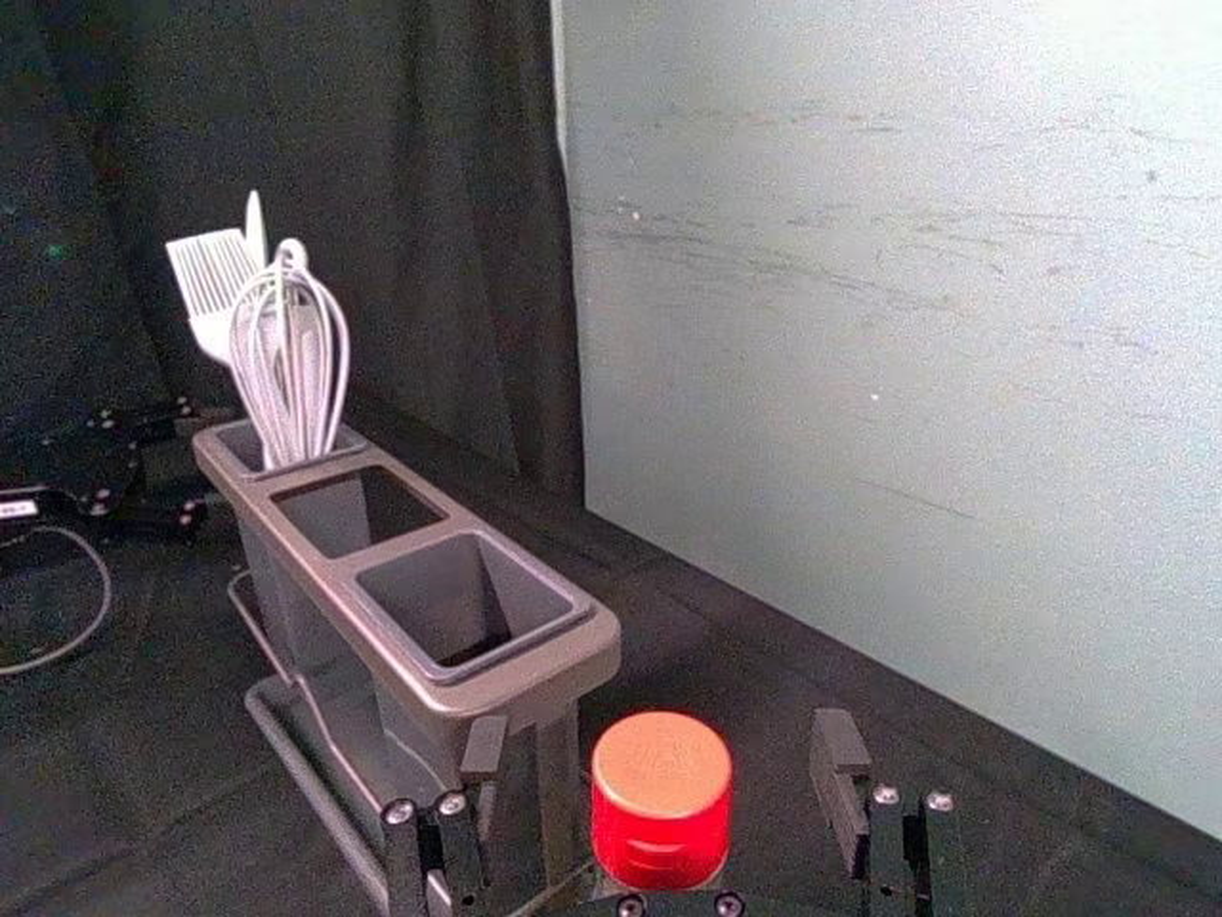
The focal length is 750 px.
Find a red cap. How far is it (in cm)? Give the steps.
Pixel: (661, 797)
Edge pixels: (592, 801), (732, 801)
Span in pixels = 732 - 592 = 140 px
Actual span ≈ 2.8 cm
Depth = focal length · actual span / span in pixels = 750 · 2.8 / 140 = 15.0 cm
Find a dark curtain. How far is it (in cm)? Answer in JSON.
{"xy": [440, 232], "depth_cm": 92.8}
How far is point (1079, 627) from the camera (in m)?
0.64
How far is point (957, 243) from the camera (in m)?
0.62
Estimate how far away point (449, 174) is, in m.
0.90
